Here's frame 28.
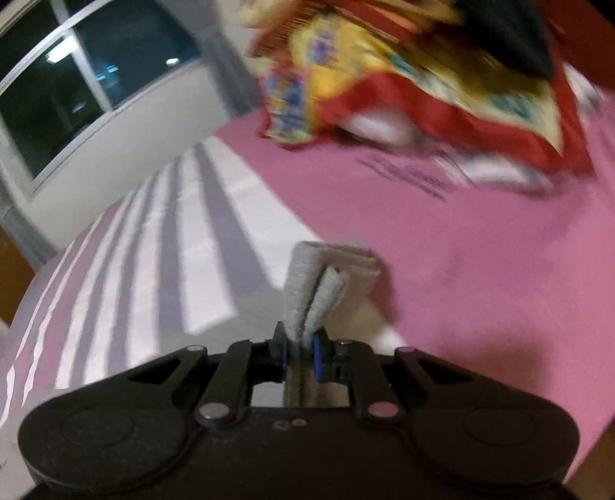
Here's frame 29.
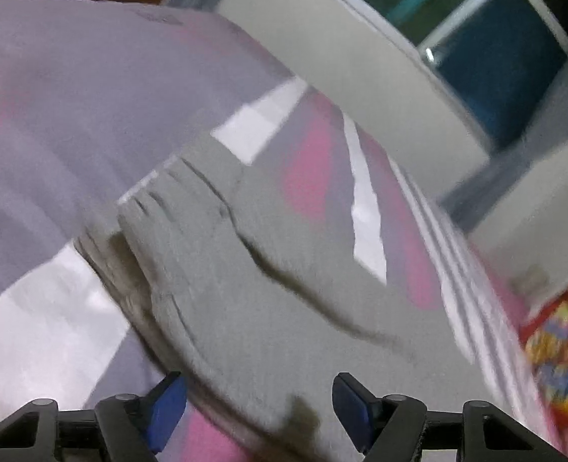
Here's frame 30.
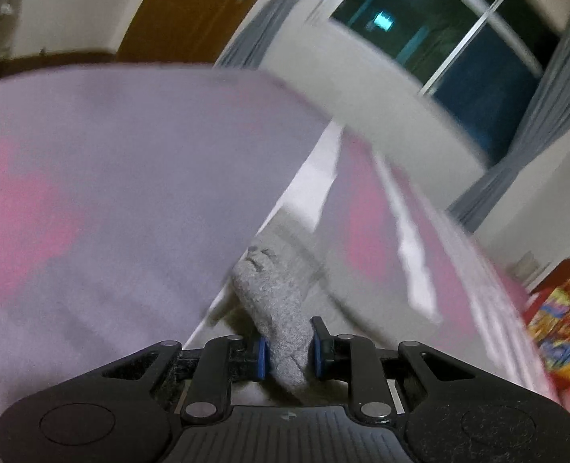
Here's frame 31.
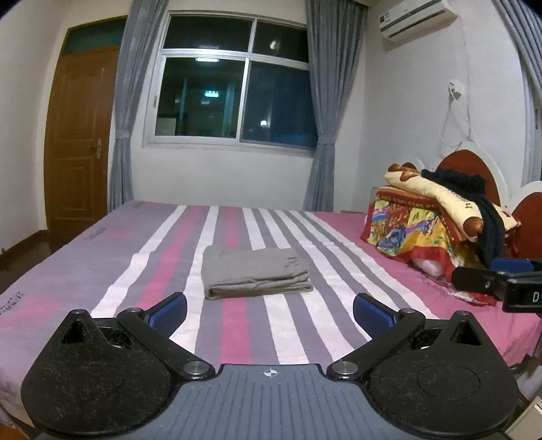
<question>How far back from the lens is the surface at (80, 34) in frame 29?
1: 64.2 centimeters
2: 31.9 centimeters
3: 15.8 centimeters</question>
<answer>2</answer>
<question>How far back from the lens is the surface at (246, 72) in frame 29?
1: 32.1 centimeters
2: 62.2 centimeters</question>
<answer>2</answer>
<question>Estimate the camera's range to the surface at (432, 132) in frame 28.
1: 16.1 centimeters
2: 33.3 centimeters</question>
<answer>2</answer>
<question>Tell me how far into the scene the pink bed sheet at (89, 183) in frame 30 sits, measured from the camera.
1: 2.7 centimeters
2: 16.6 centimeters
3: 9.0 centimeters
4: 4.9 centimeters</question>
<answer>2</answer>
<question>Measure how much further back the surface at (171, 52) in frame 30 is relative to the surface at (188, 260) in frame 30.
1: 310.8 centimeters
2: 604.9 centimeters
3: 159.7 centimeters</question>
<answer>3</answer>
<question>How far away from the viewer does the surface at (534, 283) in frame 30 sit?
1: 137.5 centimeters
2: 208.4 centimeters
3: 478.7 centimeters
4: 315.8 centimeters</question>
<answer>1</answer>
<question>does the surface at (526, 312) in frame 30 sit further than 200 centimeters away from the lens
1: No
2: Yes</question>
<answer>1</answer>
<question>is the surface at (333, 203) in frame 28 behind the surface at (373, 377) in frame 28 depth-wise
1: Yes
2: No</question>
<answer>1</answer>
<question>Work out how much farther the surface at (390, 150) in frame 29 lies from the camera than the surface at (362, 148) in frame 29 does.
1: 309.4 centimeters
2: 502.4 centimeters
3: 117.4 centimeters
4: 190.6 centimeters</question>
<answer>3</answer>
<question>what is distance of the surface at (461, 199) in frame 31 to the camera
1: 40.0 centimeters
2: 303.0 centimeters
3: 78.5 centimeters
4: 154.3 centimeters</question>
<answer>3</answer>
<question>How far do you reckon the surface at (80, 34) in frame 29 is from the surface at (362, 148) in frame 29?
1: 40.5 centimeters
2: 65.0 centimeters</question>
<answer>2</answer>
